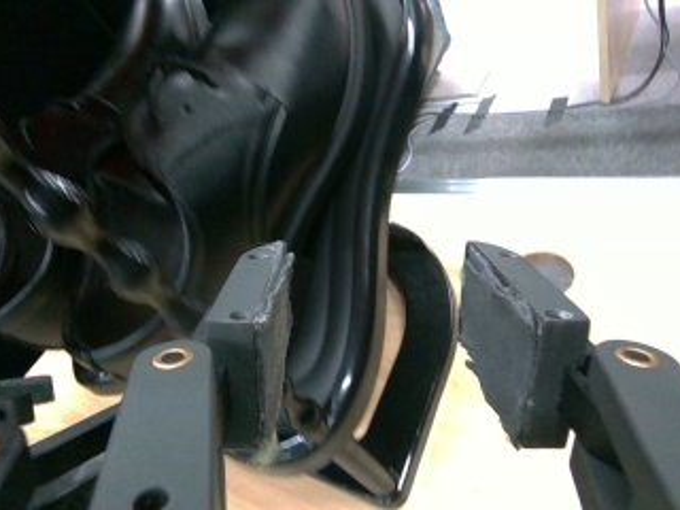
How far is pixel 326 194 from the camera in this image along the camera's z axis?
249 millimetres

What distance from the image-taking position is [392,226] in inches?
17.08

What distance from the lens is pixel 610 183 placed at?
377mm

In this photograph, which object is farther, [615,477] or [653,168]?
[653,168]

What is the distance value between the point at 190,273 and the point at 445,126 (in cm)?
158.7

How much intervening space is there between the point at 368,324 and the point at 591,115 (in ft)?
4.665

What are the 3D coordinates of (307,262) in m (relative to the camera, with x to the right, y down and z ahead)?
(-0.018, 0.004, 0.255)

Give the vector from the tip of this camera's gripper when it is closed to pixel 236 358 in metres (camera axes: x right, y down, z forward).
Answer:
(-0.025, 0.010, -0.040)

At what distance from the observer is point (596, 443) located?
67 mm

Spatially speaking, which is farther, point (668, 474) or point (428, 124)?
point (428, 124)

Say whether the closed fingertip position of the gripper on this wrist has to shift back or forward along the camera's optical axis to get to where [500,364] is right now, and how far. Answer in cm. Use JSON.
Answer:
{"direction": "back", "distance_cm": 2.7}

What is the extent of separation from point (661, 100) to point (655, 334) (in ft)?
4.291

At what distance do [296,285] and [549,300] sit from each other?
0.191 meters

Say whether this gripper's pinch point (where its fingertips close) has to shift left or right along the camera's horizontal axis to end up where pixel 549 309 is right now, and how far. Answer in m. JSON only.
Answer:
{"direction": "right", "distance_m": 0.025}

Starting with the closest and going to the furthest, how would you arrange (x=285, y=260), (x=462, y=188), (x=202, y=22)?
(x=285, y=260) < (x=202, y=22) < (x=462, y=188)

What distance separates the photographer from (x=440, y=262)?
0.391 m

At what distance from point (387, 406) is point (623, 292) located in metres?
0.181

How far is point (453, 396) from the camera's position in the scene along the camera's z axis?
12.63 inches

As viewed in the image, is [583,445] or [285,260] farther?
[285,260]

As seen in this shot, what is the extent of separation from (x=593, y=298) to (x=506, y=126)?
51.71 inches

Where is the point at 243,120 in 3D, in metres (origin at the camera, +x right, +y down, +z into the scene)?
(-0.046, -0.064, 0.219)

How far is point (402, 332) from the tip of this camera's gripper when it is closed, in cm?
27.0

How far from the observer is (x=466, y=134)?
1569mm

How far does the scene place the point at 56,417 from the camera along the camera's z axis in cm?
49.2

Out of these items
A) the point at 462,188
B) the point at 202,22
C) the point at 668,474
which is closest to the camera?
the point at 668,474

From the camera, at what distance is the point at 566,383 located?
7.3cm

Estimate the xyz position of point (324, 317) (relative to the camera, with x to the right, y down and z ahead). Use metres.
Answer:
(-0.008, 0.034, 0.247)
